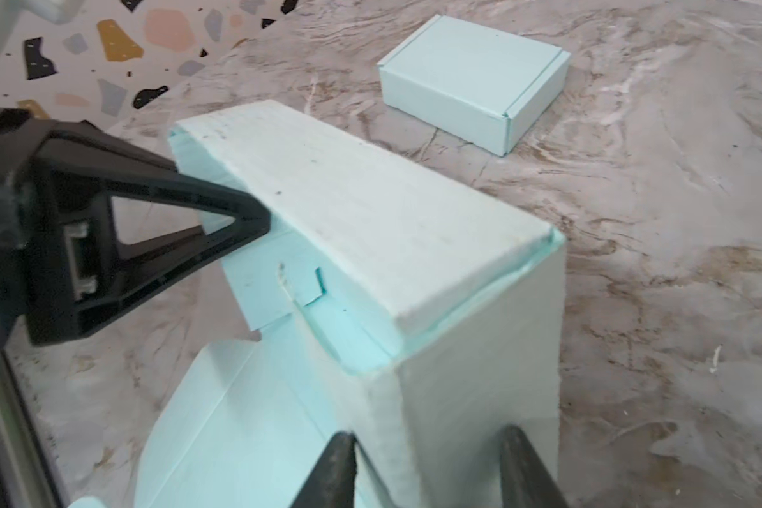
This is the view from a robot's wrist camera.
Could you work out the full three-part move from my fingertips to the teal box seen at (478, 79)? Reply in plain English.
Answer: 0.050 metres to the right, 0.009 metres up and 0.334 metres forward from the fingertips.
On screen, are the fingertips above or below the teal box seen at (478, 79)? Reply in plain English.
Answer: In the image, the fingertips are below the teal box seen at (478, 79).
